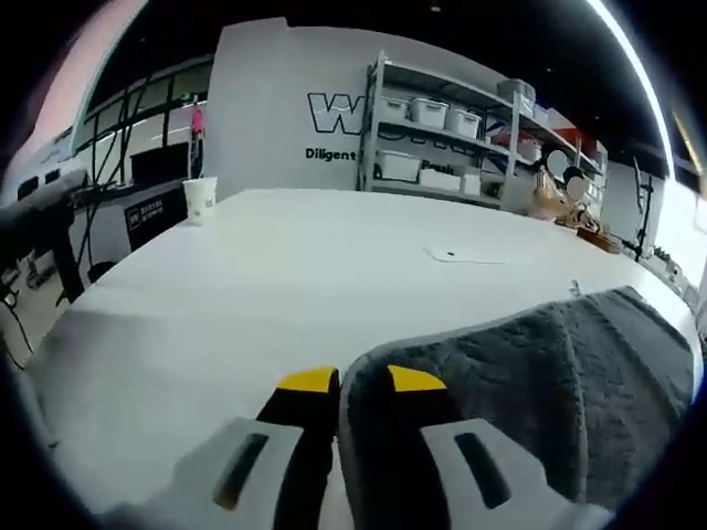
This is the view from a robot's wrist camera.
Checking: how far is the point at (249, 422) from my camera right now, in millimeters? 60
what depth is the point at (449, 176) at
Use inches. 85.7
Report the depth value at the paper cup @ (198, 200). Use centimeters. 33.6
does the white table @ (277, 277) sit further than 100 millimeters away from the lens Yep
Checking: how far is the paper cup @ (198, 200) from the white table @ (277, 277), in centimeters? 27.3
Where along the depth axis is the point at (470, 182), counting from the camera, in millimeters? 2245
